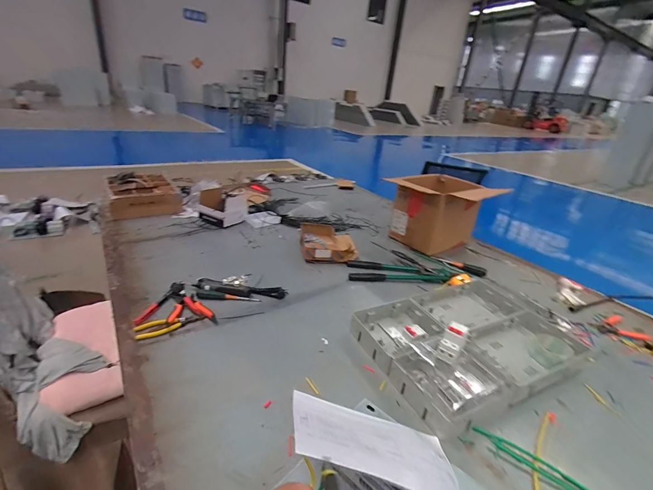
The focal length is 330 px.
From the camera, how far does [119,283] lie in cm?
97.3

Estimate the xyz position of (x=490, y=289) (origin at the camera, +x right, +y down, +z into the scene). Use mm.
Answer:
(543, 147, 1100)

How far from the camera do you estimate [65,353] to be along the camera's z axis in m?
0.878

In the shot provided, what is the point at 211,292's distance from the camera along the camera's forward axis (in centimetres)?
94.9

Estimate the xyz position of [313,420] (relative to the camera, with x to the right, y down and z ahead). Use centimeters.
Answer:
(-2.1, 27.6, 52.2)

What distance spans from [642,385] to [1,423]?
145.4cm

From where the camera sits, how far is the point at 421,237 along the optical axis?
54.18 inches

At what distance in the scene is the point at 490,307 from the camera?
103.8 cm

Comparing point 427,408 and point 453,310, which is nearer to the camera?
point 427,408

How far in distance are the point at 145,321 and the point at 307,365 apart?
422 millimetres

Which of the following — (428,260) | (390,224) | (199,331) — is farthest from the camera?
(390,224)

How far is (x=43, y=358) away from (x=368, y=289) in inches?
35.88

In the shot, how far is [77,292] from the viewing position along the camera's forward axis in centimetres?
160.1

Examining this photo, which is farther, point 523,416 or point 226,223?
point 226,223

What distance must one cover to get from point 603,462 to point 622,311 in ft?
2.273

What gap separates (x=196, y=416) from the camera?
2.065ft

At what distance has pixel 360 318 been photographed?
0.895 m

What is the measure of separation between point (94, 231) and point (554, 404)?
9.082ft

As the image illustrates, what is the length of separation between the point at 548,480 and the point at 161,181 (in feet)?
5.301

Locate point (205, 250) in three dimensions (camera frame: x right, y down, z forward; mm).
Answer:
(-435, 19, 1194)

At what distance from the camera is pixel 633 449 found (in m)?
0.647

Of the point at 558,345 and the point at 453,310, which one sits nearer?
the point at 558,345

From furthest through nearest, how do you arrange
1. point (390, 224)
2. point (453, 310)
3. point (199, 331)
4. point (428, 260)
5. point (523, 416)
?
point (390, 224) → point (428, 260) → point (453, 310) → point (199, 331) → point (523, 416)
